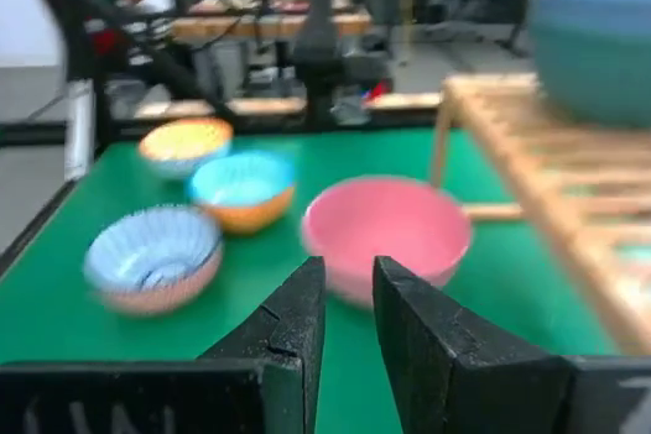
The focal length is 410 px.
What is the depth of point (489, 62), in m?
3.869
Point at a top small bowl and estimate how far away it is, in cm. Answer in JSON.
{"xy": [191, 141], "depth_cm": 58.0}
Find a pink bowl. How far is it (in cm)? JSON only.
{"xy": [380, 215], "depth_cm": 43.4}
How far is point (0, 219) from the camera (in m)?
1.965
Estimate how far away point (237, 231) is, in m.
0.467
